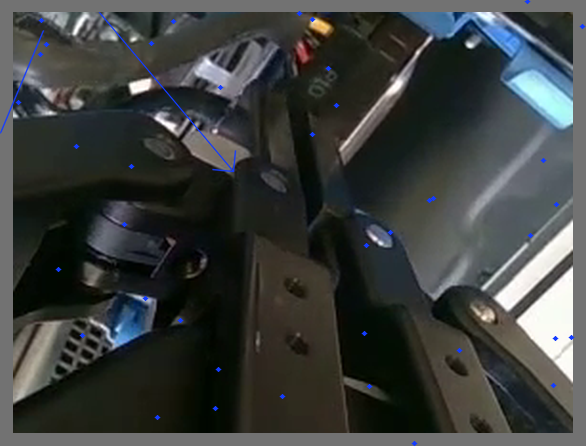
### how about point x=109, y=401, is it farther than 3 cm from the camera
Yes

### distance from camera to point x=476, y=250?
18.8 cm

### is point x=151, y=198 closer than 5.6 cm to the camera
No

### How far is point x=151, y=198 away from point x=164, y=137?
1.4 cm

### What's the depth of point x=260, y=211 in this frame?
11.1 cm

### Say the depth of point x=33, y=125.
10.0 cm

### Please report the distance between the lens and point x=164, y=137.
11.5 cm

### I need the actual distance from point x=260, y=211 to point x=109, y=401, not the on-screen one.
4.2 cm

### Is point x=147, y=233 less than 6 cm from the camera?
No

